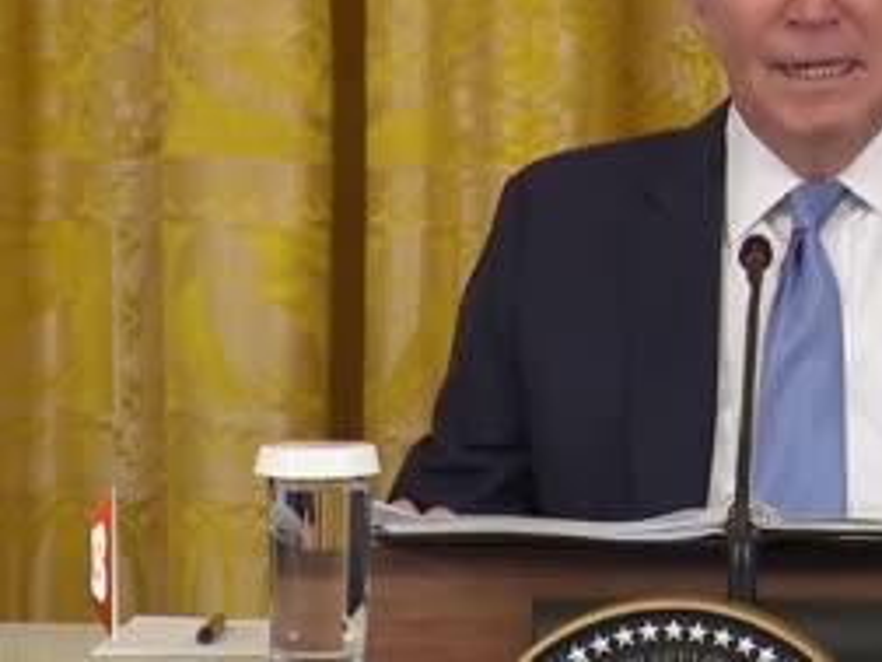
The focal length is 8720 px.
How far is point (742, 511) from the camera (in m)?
4.843
